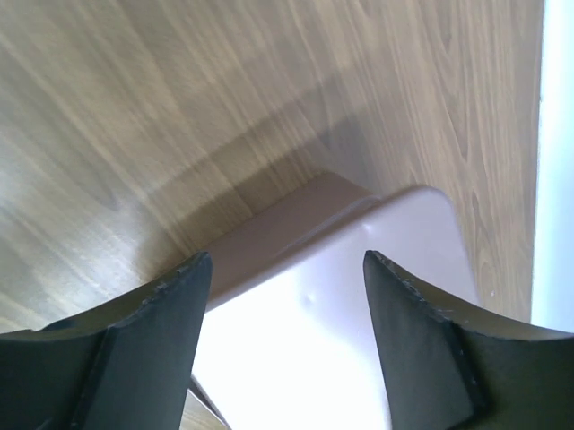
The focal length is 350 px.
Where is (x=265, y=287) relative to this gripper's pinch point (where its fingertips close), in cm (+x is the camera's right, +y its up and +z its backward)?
(-1.1, -1.8, -3.1)

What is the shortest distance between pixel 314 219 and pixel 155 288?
0.14 m

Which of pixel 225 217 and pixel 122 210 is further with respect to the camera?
pixel 225 217

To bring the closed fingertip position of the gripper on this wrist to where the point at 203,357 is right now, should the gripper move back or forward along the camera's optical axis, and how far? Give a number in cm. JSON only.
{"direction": "forward", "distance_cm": 3.8}

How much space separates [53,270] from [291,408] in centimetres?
17.1

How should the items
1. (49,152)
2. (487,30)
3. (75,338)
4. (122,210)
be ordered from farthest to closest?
(487,30) > (122,210) > (49,152) > (75,338)

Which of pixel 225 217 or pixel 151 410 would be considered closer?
pixel 151 410

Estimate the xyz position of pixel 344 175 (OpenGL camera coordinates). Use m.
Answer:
(0.046, 0.036, -0.297)

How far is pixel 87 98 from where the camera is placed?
0.19m

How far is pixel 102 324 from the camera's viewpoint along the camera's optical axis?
0.07m

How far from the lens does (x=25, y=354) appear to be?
0.05 metres

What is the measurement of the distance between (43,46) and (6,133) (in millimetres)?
47

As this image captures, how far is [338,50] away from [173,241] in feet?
0.58

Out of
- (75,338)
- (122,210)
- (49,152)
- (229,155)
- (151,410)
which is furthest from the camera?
(229,155)

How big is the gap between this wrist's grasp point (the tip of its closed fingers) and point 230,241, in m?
0.11

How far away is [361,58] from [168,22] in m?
0.14

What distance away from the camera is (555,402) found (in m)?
0.05

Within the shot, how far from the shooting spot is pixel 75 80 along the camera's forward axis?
18.0 centimetres

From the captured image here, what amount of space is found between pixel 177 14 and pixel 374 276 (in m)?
0.17

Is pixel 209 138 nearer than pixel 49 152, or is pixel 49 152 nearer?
pixel 49 152

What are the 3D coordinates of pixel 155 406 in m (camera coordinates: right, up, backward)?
(-0.036, -0.050, -0.092)

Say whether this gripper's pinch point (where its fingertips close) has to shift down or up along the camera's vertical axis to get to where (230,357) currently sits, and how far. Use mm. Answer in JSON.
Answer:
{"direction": "down", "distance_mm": 59}

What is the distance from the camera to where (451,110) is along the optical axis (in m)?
0.33

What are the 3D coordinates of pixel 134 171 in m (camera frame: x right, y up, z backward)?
(-0.095, 0.028, -0.213)

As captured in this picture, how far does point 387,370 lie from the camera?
0.387ft

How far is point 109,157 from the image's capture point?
203 millimetres

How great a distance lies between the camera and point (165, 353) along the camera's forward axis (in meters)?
0.10
